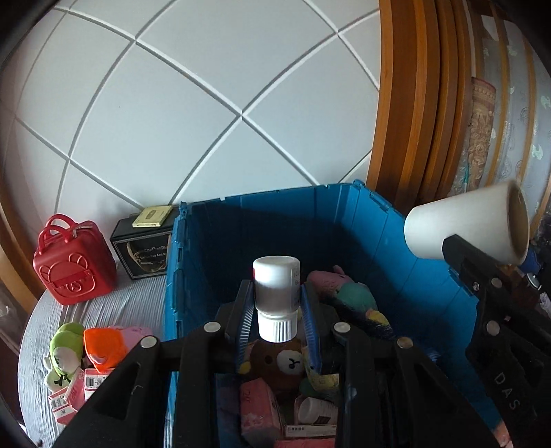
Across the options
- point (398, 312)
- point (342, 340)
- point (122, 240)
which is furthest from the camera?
point (122, 240)

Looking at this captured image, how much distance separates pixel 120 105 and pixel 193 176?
0.33 metres

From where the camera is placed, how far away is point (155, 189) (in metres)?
0.58

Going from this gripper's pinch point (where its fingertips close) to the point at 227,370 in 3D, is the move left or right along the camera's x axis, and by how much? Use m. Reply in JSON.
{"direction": "left", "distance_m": 0.017}

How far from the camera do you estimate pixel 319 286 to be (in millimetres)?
458

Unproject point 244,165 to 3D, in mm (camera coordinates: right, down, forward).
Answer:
(-94, -207, 626)

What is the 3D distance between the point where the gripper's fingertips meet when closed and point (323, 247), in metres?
0.44

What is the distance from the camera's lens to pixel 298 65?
18.48 inches

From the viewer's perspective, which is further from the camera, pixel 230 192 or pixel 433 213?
pixel 230 192

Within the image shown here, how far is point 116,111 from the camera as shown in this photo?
1.314 feet

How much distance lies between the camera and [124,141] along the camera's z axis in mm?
463

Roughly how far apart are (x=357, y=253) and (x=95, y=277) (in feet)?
2.48

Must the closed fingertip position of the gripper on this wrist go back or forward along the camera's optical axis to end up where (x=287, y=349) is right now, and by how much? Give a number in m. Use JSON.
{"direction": "forward", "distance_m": 0.170}

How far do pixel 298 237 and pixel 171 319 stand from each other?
0.37m

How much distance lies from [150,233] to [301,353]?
490mm

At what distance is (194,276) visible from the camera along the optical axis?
0.938 ft

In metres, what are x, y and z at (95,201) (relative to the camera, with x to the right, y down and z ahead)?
(-0.612, -0.110, 0.525)

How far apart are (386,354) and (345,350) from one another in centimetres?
1.7

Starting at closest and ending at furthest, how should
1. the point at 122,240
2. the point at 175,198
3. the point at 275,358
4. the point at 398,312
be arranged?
the point at 275,358
the point at 398,312
the point at 122,240
the point at 175,198

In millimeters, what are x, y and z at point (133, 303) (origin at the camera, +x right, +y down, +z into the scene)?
(-438, 218, 524)

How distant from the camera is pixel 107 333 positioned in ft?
1.07

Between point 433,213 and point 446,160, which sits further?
point 446,160

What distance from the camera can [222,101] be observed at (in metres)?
0.49

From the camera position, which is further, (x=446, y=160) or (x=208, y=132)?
(x=446, y=160)

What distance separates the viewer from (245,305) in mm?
96

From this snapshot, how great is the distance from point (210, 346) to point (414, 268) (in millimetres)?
376

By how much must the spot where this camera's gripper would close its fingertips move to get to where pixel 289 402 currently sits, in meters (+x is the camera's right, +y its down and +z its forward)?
(0.025, 0.258, 0.148)
